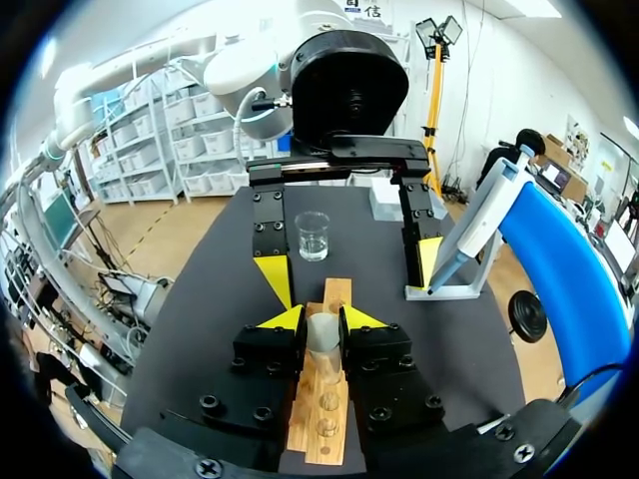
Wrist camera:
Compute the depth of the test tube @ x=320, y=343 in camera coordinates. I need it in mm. The depth is 85 millimeters.
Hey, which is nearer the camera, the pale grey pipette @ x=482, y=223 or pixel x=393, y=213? the pale grey pipette @ x=482, y=223
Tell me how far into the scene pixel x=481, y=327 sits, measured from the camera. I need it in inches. Its depth is about 10.9 inches.
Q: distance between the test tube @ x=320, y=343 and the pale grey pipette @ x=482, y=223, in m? About 0.205 meters, straight-line.
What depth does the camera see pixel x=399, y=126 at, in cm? About 184.5 centimeters from the camera.
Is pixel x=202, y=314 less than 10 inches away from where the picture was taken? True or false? false
